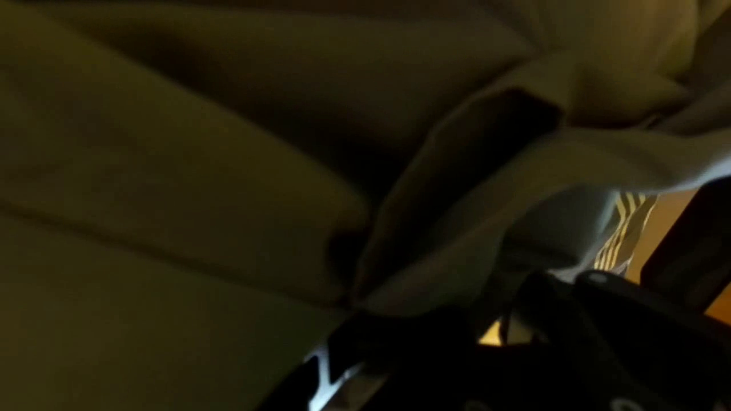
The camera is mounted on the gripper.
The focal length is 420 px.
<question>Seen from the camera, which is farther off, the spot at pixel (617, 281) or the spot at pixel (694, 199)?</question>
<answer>I think the spot at pixel (694, 199).</answer>
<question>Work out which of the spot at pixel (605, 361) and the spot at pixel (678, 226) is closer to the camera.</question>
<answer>Pretty sure it's the spot at pixel (605, 361).</answer>
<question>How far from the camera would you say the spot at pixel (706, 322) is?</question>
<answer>102 mm.</answer>
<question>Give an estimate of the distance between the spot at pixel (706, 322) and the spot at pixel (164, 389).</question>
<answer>The distance is about 122 mm.</answer>
